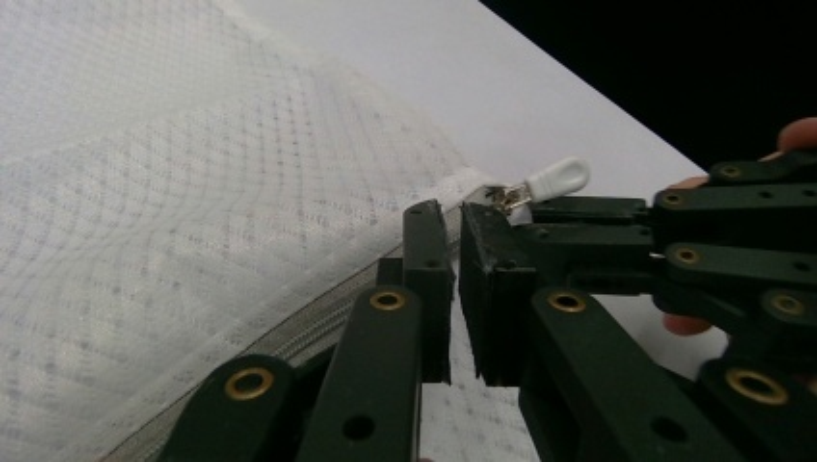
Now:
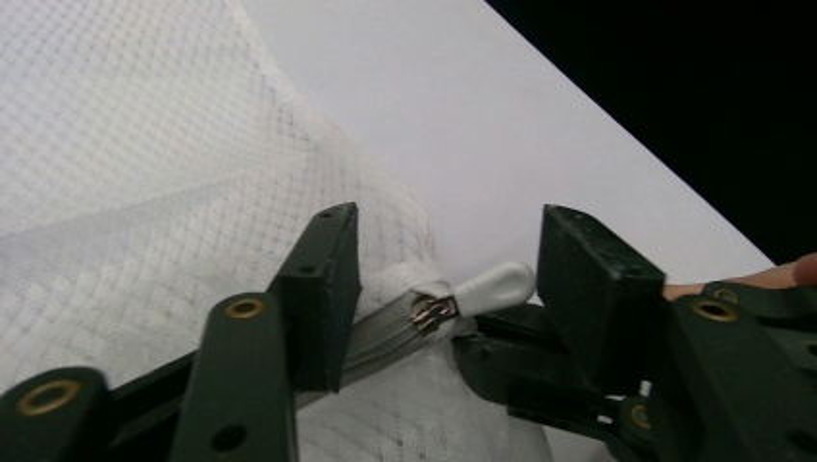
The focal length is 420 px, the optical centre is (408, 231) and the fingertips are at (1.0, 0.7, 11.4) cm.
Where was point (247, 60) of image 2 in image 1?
[211, 7]
